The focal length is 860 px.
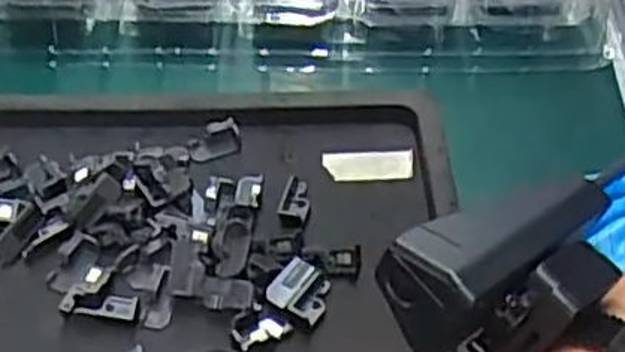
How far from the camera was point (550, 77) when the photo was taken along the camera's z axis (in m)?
0.428

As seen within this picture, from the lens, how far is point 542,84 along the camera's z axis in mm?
428

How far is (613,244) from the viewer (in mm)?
285

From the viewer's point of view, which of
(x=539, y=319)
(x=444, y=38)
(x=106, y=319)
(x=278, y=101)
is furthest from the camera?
(x=444, y=38)

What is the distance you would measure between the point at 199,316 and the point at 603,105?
23.1 cm

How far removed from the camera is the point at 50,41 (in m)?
0.411

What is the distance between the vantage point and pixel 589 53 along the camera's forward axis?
1.416 ft

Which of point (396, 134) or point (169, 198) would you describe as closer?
point (169, 198)

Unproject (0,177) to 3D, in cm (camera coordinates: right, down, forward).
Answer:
(-12.3, 0.0, 35.3)

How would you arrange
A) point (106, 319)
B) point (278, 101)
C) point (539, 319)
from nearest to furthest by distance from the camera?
point (539, 319) < point (106, 319) < point (278, 101)

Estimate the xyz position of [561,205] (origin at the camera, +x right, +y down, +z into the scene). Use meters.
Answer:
(0.072, 0.009, 0.244)

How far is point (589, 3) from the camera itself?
438 mm

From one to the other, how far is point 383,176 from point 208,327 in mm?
102

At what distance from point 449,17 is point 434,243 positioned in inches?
8.62

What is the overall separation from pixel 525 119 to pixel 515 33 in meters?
0.043

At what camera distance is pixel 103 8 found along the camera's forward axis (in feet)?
1.382

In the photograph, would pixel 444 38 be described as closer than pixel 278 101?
No

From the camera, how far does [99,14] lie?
42.0 cm

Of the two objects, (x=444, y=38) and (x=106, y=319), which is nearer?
(x=106, y=319)

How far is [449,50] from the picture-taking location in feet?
1.385

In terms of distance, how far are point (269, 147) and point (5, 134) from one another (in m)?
0.110

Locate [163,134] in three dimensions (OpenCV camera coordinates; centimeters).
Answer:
(-6.4, -1.8, 38.1)

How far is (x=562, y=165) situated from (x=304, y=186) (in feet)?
0.443
